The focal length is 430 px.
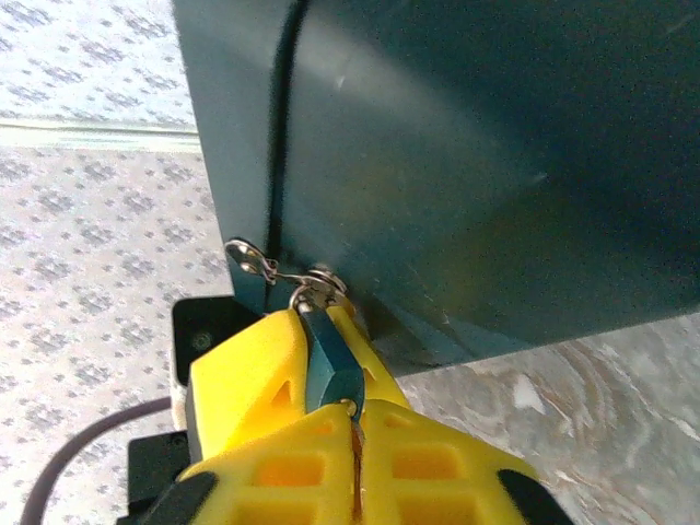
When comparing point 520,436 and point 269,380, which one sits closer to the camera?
point 269,380

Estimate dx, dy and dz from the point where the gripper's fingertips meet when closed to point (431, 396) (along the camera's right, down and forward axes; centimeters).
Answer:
(5.6, 6.0, 21.3)

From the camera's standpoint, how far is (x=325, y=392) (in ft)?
0.30

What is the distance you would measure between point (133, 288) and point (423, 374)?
59.2 centimetres

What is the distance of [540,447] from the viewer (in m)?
0.20

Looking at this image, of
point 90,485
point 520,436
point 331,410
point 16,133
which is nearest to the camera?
point 331,410

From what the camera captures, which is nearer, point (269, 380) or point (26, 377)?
point (269, 380)

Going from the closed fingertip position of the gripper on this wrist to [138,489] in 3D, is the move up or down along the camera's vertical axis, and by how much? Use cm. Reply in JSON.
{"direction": "down", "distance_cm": 3.8}

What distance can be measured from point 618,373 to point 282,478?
138mm

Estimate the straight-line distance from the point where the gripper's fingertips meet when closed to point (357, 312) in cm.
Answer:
4.0

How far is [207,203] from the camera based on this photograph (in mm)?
787

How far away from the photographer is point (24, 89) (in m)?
0.64

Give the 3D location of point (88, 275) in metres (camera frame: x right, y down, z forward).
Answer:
(-0.443, 0.020, 0.713)

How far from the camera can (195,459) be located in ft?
0.38

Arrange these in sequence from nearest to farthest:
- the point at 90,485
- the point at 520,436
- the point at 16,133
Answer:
the point at 520,436 < the point at 90,485 < the point at 16,133

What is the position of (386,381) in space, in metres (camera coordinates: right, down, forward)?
(0.009, 0.030, 0.107)

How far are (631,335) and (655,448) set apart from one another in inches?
1.51

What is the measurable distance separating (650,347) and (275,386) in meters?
0.13

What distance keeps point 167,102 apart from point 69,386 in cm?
48.7

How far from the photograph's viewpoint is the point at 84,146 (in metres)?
0.75

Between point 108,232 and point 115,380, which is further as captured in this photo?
point 108,232

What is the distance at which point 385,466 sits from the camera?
0.07 metres

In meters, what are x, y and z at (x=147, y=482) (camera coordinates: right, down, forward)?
(-0.067, 0.072, 0.139)

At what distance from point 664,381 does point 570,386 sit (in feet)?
0.14

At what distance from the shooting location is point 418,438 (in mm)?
74

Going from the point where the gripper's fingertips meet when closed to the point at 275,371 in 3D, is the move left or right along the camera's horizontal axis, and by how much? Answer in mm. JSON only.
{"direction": "left", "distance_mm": 19}

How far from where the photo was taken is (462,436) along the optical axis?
0.244 ft
